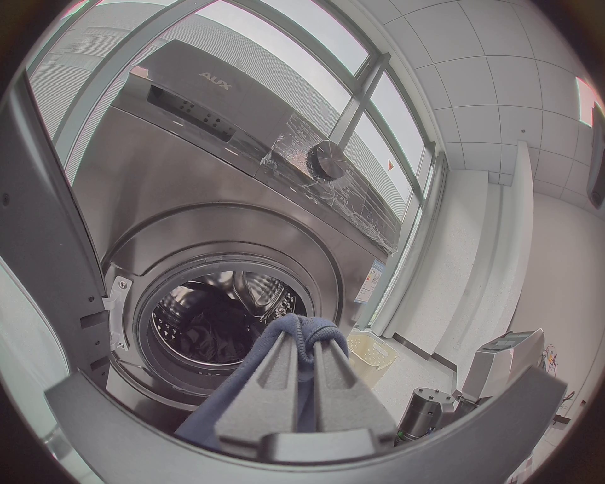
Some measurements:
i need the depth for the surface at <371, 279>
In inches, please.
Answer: Depth: 14.7in.
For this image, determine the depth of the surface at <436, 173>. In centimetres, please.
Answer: Approximately 189.5cm.
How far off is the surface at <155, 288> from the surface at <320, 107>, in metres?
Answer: Around 1.385m.
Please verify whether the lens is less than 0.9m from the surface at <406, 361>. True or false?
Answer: False.
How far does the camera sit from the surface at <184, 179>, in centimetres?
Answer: 15.1cm, roughly.
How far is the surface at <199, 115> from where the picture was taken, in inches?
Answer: The depth is 5.4in.
